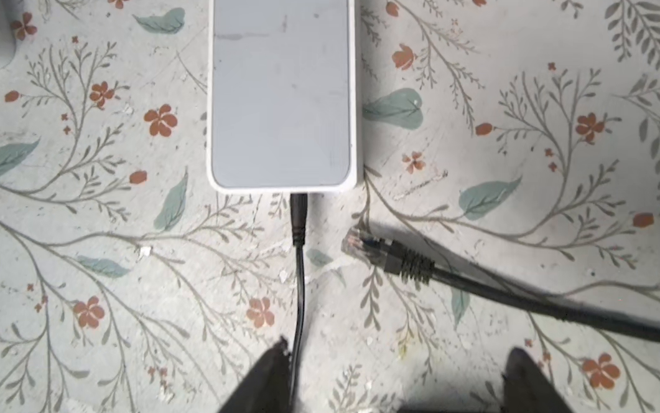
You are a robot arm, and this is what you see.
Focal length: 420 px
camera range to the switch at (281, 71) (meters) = 0.193
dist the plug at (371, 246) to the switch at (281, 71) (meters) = 0.086
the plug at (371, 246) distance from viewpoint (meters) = 0.199
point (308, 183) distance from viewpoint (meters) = 0.193
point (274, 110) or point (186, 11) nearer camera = point (274, 110)
